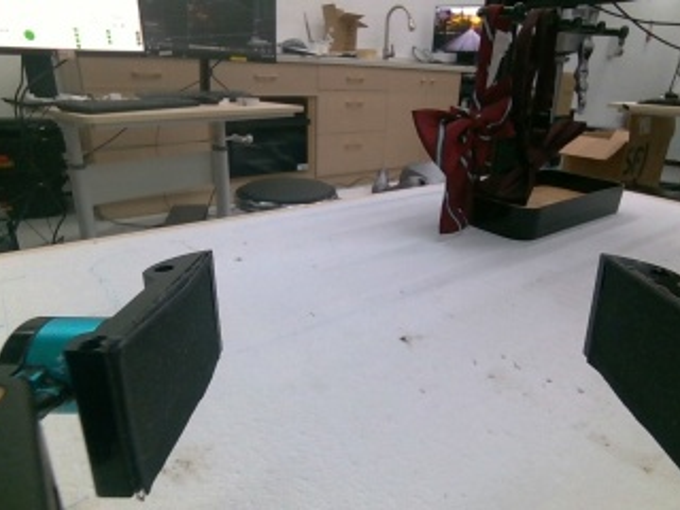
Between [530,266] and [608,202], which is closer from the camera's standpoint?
[530,266]

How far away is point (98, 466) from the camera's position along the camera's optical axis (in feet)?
0.212

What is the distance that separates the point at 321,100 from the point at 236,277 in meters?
2.694

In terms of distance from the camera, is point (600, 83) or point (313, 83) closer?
point (313, 83)

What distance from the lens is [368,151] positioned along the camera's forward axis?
317.9 centimetres

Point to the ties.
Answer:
[470,137]

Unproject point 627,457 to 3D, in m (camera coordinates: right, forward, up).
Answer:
(0.110, 0.172, -0.078)

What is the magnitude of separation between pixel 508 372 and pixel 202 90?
1.940 meters

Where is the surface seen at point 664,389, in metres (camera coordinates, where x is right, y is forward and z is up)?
(0.054, 0.075, -0.023)

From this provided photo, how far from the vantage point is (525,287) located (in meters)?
0.313

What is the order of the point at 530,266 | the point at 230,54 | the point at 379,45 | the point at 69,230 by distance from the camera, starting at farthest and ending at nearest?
1. the point at 379,45
2. the point at 69,230
3. the point at 230,54
4. the point at 530,266

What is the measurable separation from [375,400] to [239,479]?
6.6 centimetres

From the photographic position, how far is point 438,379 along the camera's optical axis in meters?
0.216

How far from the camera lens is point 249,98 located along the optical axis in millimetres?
1703

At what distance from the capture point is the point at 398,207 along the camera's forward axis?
48.7cm

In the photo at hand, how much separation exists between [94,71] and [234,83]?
66.1 cm

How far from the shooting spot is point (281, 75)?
2617 mm

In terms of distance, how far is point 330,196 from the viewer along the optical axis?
1385 millimetres
